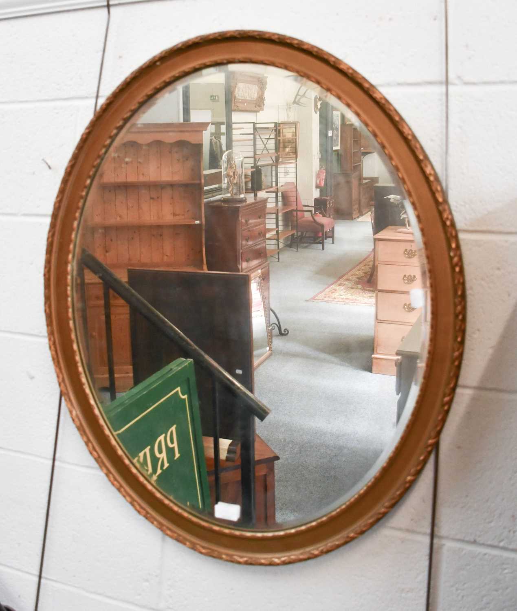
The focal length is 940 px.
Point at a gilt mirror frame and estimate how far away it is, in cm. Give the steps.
Position in the image: (437, 269)
Endpoints: (239, 30), (290, 562)
Apparent size = √((290 − 239)² + (562 − 30)²) = 534 px
Actual size ≈ 83.0 cm
Distance from the camera = focal length × actual size / apparent size = 940 × 83.0 / 534 = 146.1 cm
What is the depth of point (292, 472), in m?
1.472
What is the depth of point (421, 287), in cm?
137.8
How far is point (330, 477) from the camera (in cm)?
144.4
